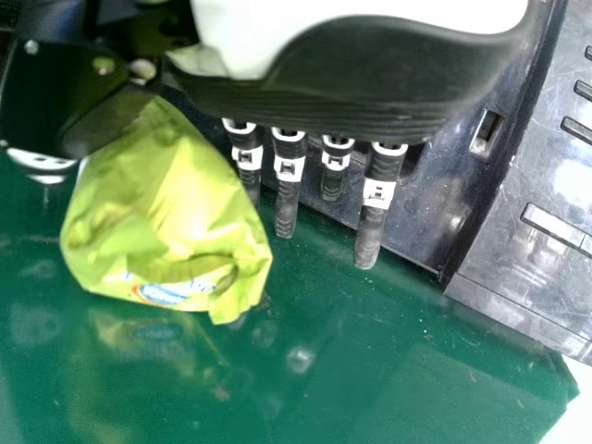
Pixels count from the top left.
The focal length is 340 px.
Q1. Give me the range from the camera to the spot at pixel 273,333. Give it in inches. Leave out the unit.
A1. 4.1

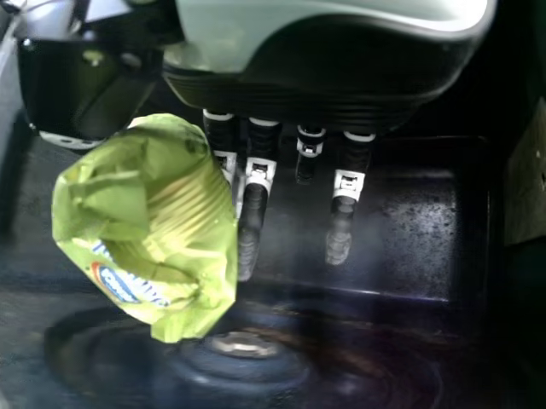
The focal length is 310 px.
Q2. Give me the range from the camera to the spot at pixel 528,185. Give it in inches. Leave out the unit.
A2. 5.1

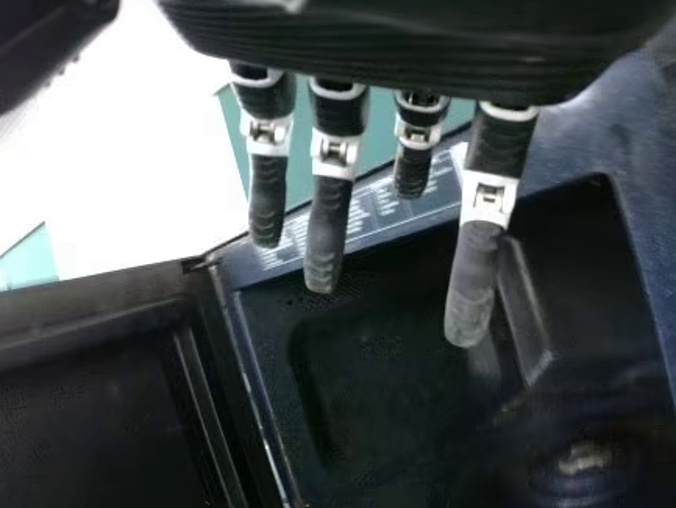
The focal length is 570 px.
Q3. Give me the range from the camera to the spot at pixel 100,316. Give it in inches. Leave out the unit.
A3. 12.4

